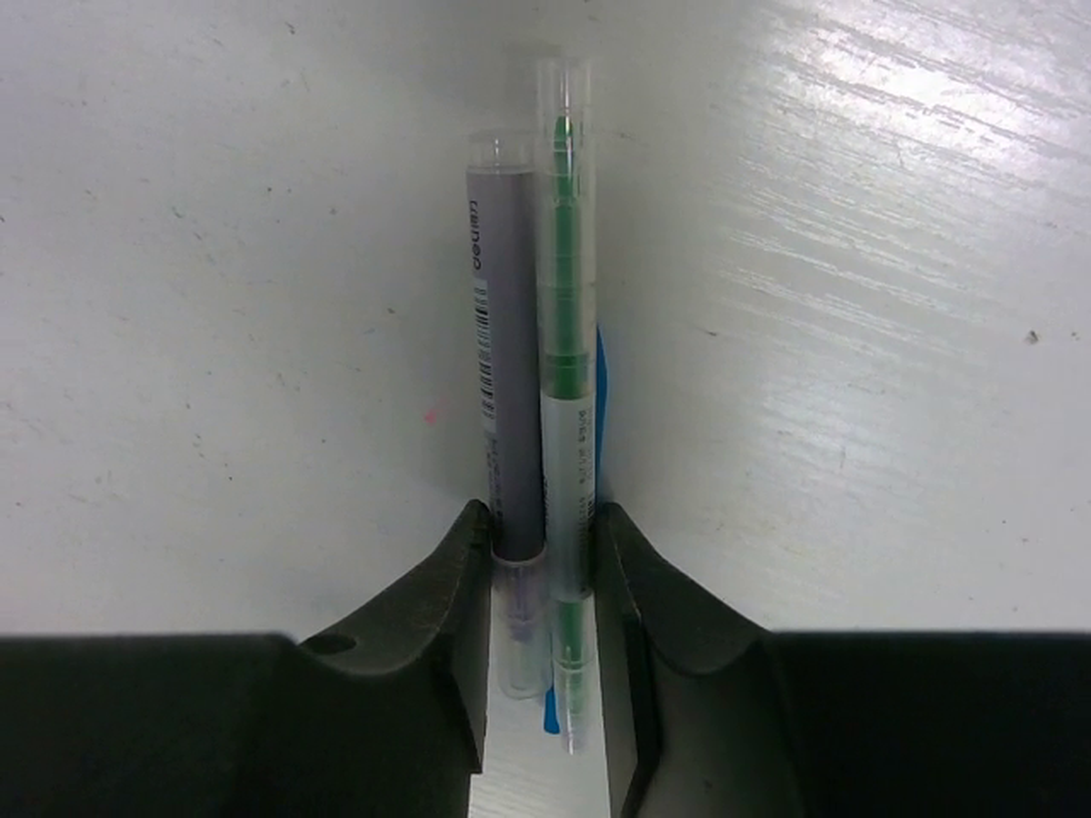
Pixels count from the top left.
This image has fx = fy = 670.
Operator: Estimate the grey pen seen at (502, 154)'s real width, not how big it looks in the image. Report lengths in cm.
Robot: 1.1 centimetres.
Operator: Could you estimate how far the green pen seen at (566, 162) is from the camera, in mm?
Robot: 109 millimetres.
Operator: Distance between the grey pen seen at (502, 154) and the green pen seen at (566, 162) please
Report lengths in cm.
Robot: 1.2 centimetres.
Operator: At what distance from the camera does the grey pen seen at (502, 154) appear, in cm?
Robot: 11.2 centimetres.
